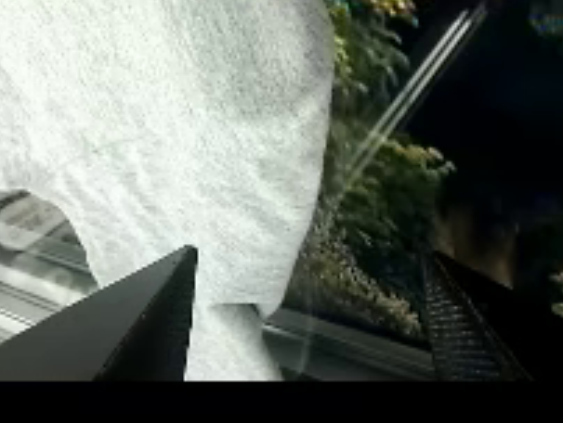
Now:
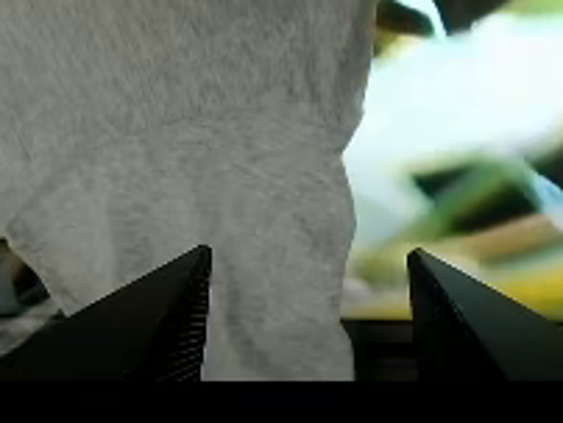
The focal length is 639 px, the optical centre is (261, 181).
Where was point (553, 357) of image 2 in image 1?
on the gripper
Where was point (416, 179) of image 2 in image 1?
out of view
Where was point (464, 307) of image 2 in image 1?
on the gripper
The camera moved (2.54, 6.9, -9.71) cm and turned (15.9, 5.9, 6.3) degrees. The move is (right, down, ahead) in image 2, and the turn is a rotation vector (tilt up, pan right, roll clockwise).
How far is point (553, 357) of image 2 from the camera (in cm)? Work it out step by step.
Match in image 1: it moves with the camera, so can't triangulate
Estimated depth ~ 11.2 cm
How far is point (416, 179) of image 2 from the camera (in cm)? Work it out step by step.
Match in image 1: out of view, so can't triangulate
Estimated depth ~ 27.3 cm
